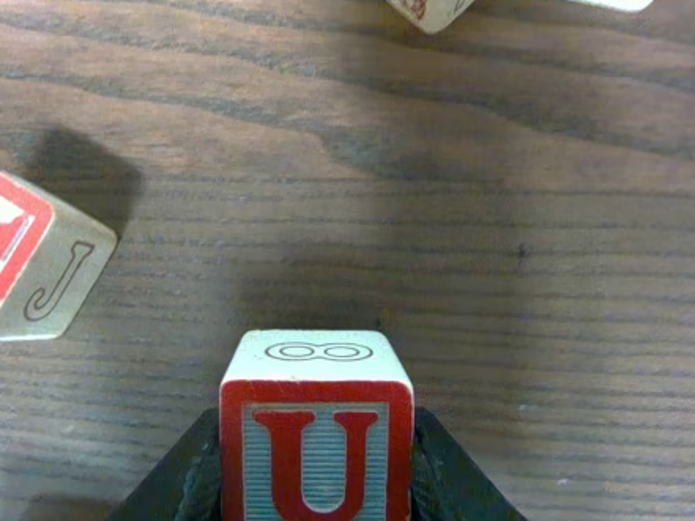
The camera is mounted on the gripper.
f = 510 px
Is the gap between the camera and the spot at (419,376) smaller than 9 cm? Return a boolean.
Answer:
False
Depth check: which is nearer the camera, the spot at (604,463) or the spot at (473,482)?
Answer:
spot at (473,482)
How much distance separates the camera from the spot at (367,213) (centimeters)?
Answer:
12.4
the depth at the spot at (183,195) (centimeters)?
Answer:
12.3
Distance of the spot at (30,472) relative to the spot at (604,463) (centimeters)?
Answer:
13.2
distance camera the spot at (492,356)
Use centimeters.
Answer:
12.1
